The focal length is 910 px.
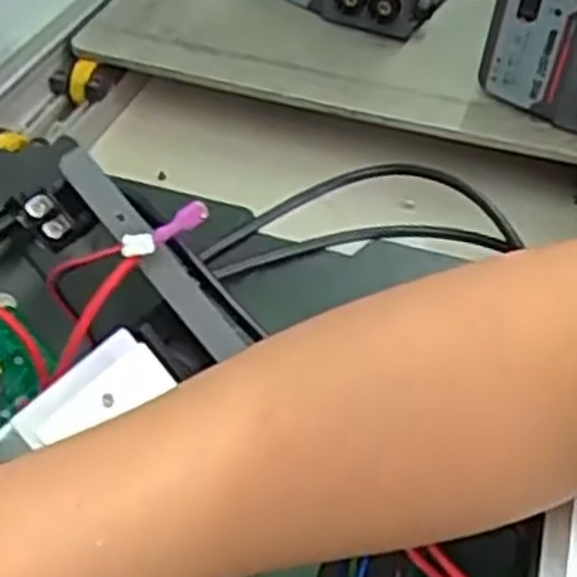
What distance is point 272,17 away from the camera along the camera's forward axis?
0.892 m

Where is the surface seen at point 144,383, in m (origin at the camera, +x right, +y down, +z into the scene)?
(-0.052, 0.034, 0.333)

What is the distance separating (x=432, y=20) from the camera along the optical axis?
873 millimetres

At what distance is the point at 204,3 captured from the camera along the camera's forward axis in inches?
35.01

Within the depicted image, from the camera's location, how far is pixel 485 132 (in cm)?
76.3

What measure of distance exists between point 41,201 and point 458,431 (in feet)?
0.568

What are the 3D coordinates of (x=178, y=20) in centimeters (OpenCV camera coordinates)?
(-10.7, -26.0, 86.0)

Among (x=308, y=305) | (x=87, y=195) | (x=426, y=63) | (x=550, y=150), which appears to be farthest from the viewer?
(x=426, y=63)

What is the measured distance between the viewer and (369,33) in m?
0.860

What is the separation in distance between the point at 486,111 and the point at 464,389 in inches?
22.27

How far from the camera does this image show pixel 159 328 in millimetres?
344

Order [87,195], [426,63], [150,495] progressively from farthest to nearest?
[426,63] > [87,195] > [150,495]

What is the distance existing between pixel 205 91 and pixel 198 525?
61.1cm

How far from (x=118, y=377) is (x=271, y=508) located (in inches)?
3.61

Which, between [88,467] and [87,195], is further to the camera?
[87,195]

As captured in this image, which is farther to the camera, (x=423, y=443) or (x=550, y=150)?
(x=550, y=150)

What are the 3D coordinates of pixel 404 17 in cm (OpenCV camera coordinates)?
(11.1, -25.8, 84.5)

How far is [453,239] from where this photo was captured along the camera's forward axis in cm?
63.2

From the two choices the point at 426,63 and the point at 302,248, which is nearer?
the point at 302,248

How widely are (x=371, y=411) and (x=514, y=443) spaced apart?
4.6 cm

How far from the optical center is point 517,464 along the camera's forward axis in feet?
0.915

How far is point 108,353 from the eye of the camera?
33.3 centimetres

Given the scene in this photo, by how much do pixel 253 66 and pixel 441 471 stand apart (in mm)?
605
